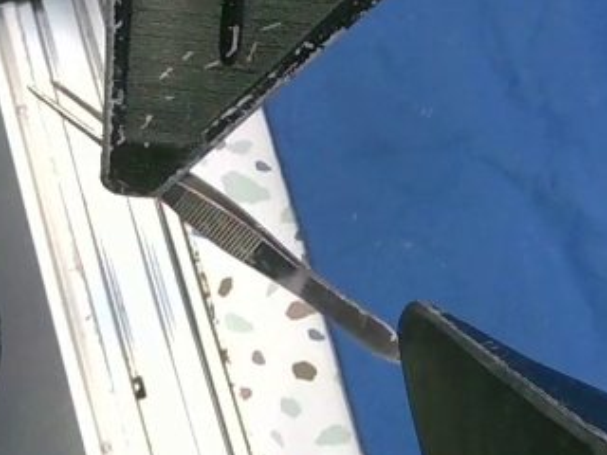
Q1. How far should the end effector advance along its axis to be level with the cloth located at (545, 146)? Tell me briefly.
A1. The cloth located at (545, 146) is 267 mm ahead.

Q2. Compared with the jaws, is the cloth located at (545, 146) on the left or the right? Tell me briefly.
A2. Right for the cloth located at (545, 146).

